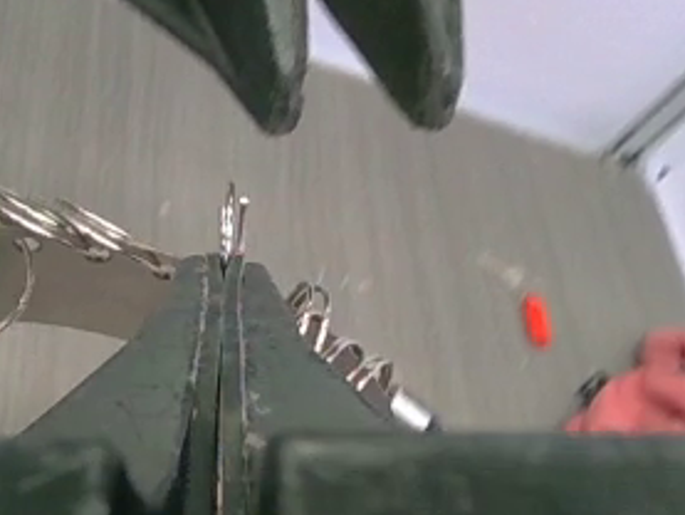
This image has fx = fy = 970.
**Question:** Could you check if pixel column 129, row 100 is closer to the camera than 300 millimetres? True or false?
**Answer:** false

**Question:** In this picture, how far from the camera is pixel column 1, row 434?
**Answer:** about 546 millimetres

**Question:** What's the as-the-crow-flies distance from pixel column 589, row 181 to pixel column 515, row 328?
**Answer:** about 250 millimetres

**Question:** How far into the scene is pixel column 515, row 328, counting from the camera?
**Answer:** about 819 millimetres

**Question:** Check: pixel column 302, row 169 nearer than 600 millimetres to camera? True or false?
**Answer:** false

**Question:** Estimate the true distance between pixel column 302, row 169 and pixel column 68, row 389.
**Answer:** about 297 millimetres

